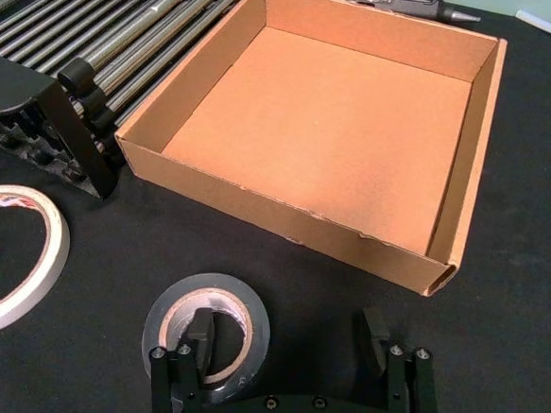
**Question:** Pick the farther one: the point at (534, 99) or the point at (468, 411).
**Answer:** The point at (534, 99)

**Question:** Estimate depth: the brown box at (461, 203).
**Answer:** ~0.196m

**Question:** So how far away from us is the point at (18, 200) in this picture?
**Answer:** ~0.236m

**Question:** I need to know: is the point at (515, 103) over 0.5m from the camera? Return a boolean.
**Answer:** False

